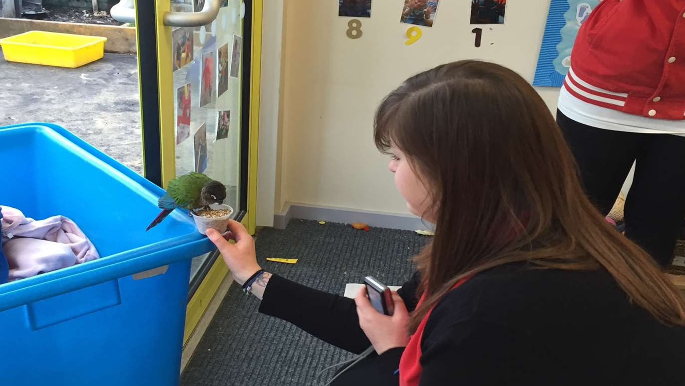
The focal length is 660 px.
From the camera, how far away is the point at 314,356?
5.20 feet

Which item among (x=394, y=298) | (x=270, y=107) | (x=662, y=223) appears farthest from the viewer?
(x=270, y=107)

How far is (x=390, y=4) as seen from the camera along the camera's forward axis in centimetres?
200

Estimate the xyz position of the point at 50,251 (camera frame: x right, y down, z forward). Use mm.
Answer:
(-522, 105, 1163)

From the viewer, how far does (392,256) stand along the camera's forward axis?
6.93 ft

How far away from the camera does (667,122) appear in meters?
1.38

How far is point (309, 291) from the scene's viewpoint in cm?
103

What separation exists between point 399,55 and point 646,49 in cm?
85

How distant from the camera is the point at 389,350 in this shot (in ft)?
3.01

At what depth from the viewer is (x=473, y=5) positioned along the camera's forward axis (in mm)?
1984

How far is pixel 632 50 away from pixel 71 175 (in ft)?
3.74

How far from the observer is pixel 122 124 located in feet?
10.3

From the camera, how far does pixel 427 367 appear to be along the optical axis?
666mm

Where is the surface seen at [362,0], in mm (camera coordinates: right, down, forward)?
(57, -570, 2006)

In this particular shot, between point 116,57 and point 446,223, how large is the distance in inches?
160

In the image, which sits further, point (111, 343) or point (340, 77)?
point (340, 77)

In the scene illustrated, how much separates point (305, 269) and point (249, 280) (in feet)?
3.30

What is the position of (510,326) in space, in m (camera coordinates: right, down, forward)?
(0.16, 0.12, 0.62)

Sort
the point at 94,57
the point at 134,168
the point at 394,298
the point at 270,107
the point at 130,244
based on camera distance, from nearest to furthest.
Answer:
the point at 394,298 < the point at 130,244 < the point at 270,107 < the point at 134,168 < the point at 94,57

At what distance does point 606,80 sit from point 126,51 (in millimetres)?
3774

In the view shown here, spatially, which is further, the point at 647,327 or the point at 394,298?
the point at 394,298

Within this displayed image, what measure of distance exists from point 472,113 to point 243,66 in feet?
4.40

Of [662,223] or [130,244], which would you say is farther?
[662,223]
